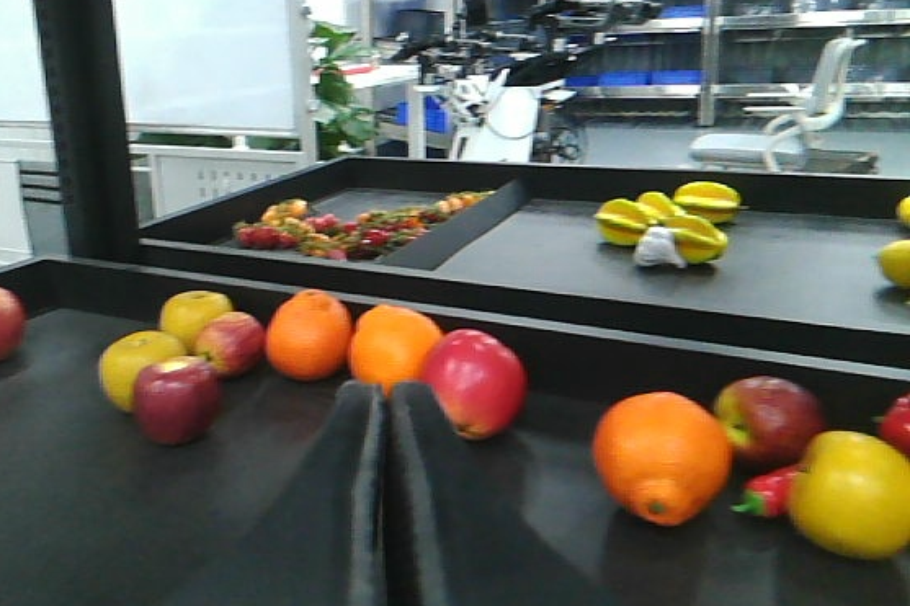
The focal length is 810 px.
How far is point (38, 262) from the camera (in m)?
1.104
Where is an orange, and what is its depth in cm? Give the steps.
Pixel: (660, 446)
Edge pixels: (615, 499), (705, 409)
Apparent size = √((705 − 615)² + (499 − 409)²) = 127 px
Physical size ≈ 9.3 cm
Distance from the camera = focal length × physical size / apparent size = 810 × 9.3 / 127 = 59.3 cm
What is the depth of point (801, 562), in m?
0.546
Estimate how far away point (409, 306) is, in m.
0.866
